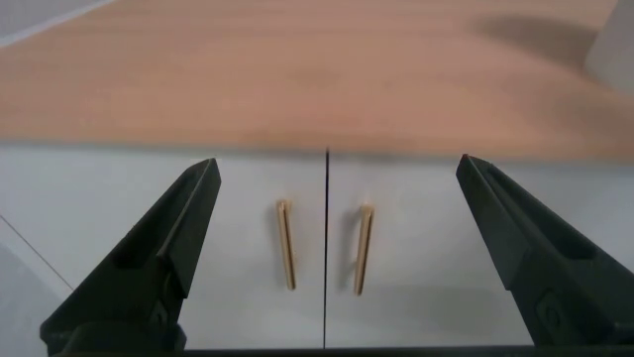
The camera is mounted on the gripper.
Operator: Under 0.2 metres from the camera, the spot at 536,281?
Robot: yep
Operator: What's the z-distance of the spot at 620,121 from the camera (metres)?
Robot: ~0.288 metres
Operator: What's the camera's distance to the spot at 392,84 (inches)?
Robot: ~13.1 inches
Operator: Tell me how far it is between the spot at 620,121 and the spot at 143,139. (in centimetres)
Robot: ~41.8 centimetres
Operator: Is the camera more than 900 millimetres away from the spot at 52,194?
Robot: nope
